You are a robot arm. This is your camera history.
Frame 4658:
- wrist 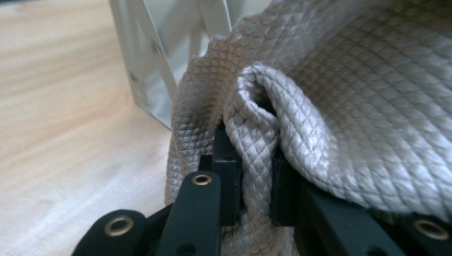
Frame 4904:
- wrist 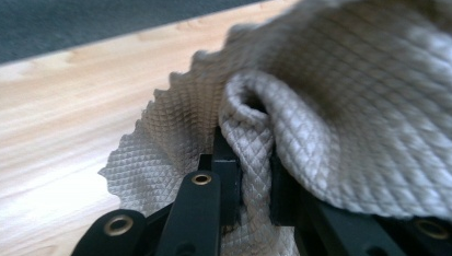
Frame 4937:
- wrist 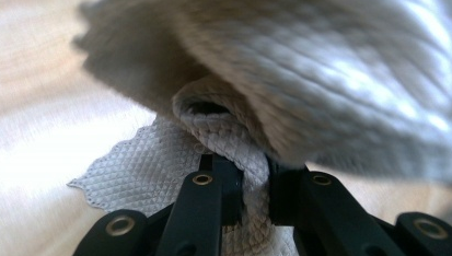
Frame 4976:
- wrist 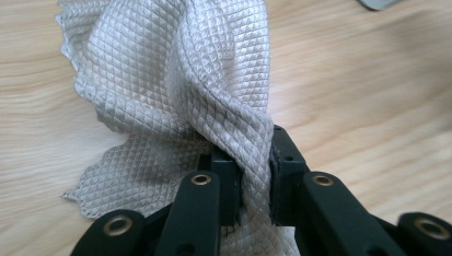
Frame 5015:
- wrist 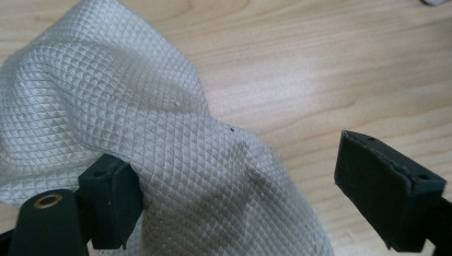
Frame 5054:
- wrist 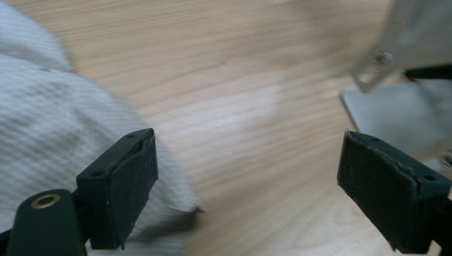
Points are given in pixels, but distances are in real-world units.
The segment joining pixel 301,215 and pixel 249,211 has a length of 3.2 cm.
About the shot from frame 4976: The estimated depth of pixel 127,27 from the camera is 8.5 cm.
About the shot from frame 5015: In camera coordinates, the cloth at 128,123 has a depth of 7.9 cm.
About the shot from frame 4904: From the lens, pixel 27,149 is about 19.4 cm away.
